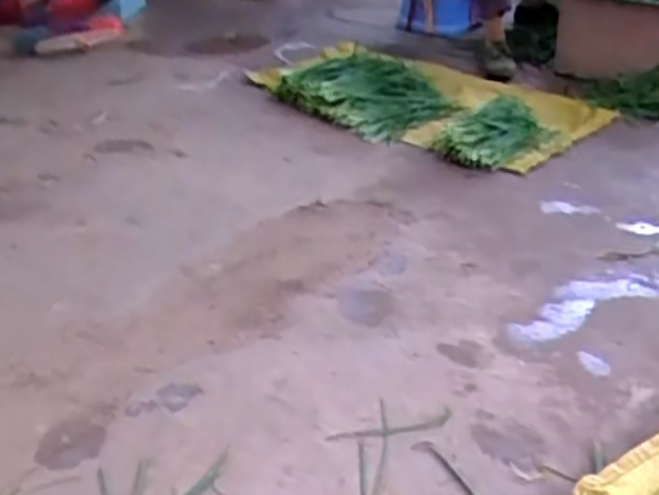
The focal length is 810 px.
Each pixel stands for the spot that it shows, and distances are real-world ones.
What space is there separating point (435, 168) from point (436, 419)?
78.1cm

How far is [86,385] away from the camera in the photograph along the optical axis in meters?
1.107

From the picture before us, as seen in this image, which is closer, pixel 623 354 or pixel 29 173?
pixel 623 354

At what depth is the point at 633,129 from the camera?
7.286 ft

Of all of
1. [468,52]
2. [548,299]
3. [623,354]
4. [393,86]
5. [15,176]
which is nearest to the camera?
[623,354]

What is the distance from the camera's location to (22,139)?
5.645 feet

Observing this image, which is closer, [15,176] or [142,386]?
[142,386]

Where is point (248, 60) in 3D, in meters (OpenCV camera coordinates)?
(-0.208, -0.478, 2.098)

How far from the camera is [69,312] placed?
122.7 centimetres

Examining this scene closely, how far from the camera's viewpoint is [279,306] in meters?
1.287

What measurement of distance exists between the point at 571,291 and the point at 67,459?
0.864 metres

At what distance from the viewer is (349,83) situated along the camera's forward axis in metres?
1.886

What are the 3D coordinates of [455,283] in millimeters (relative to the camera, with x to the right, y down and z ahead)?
(219, 63, 1409)

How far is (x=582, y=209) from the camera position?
170.1cm

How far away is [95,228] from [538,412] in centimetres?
79.7

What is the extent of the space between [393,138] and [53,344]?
37.35 inches

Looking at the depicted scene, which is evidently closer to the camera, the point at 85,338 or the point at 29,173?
the point at 85,338

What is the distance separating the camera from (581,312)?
4.456 ft

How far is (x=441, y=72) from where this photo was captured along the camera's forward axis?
85.68 inches

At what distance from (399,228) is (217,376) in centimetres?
53.2

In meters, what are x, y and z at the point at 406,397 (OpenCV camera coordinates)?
(0.108, 0.209, 1.138)

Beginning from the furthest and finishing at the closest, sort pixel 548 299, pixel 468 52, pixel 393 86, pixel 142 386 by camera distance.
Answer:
pixel 468 52 > pixel 393 86 > pixel 548 299 > pixel 142 386

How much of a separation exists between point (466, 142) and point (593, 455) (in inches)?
35.59
